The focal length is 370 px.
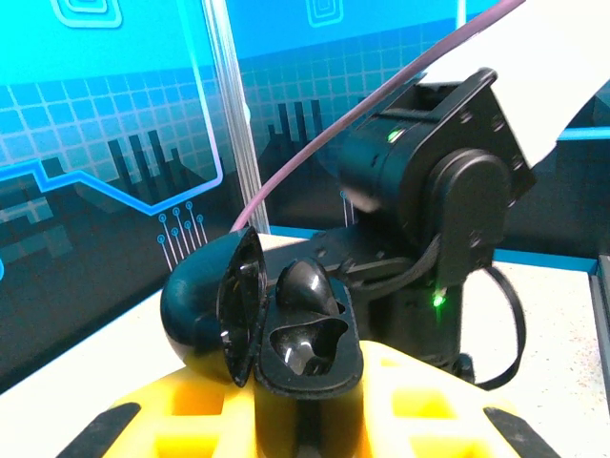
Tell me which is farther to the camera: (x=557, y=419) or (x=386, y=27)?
(x=386, y=27)

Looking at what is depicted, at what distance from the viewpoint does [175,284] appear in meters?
0.065

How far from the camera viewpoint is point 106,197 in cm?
65.8

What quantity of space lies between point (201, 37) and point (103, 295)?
0.567 metres

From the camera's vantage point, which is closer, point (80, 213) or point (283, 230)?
point (80, 213)

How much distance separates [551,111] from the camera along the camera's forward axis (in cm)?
16.3

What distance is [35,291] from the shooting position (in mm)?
574

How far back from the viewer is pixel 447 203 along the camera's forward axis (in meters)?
0.142

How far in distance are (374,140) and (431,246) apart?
58mm

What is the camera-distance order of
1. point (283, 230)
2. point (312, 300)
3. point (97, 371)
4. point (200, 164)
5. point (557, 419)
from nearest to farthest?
1. point (312, 300)
2. point (557, 419)
3. point (97, 371)
4. point (200, 164)
5. point (283, 230)

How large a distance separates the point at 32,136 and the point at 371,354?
0.661 meters

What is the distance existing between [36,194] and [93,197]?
0.286 ft

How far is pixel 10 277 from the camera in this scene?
0.545 meters

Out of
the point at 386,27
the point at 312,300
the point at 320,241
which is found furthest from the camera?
the point at 386,27

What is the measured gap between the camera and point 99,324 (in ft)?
2.185

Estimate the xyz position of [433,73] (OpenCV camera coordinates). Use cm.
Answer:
(6.3, -7.6, 18.1)

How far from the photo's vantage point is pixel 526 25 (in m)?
0.157

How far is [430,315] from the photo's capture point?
0.593ft

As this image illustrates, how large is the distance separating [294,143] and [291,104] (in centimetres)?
8.6

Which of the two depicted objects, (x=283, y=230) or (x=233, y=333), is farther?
(x=283, y=230)

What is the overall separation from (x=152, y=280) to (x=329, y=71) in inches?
21.75

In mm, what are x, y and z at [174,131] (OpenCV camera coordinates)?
(-269, -201, 766)

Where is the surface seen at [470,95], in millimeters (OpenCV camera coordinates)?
(65, -52, 144)
